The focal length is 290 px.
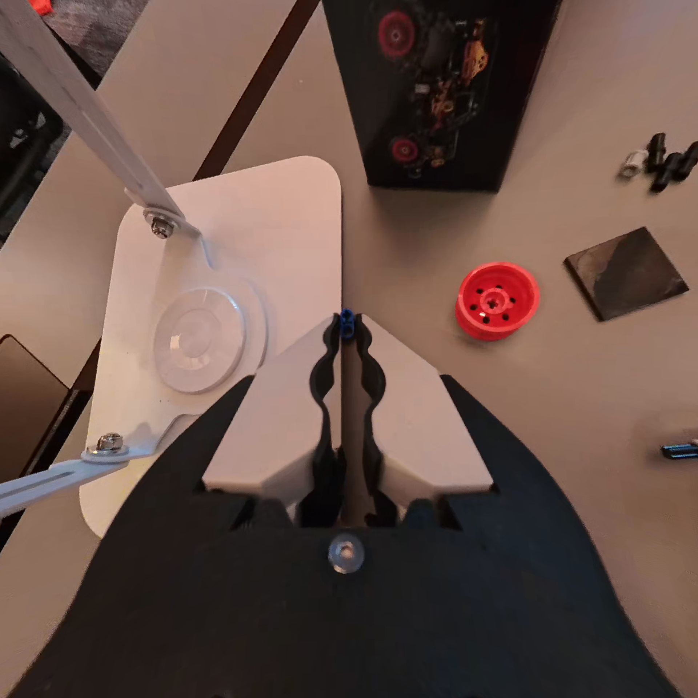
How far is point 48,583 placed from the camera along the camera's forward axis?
18.0 cm

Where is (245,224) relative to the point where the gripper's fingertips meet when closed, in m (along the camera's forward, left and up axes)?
(0.032, 0.065, 0.063)

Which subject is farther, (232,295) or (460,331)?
(232,295)

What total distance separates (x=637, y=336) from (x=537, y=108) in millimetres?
125

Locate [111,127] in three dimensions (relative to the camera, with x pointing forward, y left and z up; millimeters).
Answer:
(118, 96, 89)

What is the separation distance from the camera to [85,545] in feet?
0.583

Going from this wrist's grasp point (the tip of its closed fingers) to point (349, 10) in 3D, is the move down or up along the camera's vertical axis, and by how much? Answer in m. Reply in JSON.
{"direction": "up", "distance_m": 0.090}

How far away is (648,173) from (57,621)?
39.2 centimetres

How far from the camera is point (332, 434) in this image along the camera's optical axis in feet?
0.482

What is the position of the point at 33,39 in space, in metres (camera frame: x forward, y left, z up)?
(0.087, 0.094, 0.092)

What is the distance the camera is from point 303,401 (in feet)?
0.278

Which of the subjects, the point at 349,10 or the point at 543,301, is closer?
the point at 349,10

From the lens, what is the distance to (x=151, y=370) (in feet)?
0.586

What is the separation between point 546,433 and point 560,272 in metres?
0.073

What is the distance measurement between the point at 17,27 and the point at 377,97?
0.365ft

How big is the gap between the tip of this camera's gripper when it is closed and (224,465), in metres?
0.099

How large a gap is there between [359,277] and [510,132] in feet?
0.286

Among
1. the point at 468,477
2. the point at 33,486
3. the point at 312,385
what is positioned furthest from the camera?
the point at 33,486

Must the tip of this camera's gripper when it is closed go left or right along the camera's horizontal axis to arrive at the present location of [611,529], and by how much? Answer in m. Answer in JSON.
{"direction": "right", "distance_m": 0.102}

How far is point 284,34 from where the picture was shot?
8.20 inches

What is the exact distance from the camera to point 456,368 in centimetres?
14.0

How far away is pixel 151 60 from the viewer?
0.244 metres

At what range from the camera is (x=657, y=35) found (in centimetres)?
14.1

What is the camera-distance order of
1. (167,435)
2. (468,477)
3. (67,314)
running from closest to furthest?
(468,477) < (167,435) < (67,314)

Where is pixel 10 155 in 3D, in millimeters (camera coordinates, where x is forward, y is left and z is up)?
(773, 894, 510)

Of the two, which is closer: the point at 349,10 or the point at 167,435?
the point at 349,10
